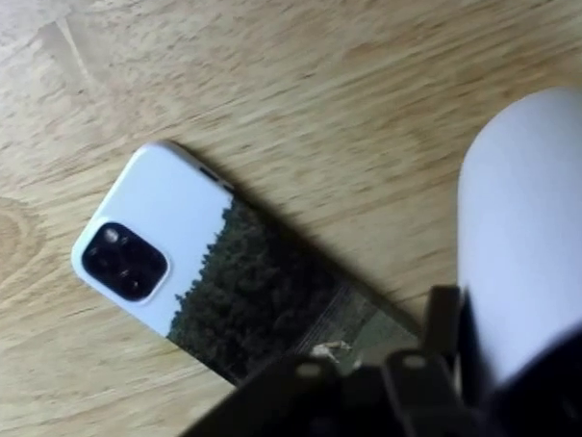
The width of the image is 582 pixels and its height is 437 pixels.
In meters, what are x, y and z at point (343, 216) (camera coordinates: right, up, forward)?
(0.021, 0.001, 0.281)

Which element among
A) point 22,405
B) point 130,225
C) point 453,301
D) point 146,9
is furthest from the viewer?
point 22,405

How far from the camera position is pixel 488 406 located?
122 mm

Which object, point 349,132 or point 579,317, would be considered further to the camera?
point 349,132

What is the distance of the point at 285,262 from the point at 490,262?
13.7cm

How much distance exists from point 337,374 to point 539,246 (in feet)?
0.167

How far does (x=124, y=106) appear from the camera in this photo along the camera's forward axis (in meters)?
0.282

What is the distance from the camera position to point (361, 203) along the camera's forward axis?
27.8cm

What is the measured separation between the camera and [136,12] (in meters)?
0.267

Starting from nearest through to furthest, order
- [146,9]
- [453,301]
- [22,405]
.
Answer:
[453,301] → [146,9] → [22,405]

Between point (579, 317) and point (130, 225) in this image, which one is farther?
point (130, 225)

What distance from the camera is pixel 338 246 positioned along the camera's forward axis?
28.7 cm

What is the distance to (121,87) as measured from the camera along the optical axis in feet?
0.916

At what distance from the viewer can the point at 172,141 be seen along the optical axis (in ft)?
0.930

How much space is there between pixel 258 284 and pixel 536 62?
13.7 centimetres

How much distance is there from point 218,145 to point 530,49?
0.121m

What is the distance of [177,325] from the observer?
0.304 metres

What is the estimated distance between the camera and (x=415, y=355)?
0.127 m

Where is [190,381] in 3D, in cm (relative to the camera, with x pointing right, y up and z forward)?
(-4.6, -7.5, 32.6)

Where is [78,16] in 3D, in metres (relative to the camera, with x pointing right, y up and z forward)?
(-0.078, 0.075, 0.273)

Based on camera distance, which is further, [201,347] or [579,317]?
[201,347]

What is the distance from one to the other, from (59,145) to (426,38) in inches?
5.97

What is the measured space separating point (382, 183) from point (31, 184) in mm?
146
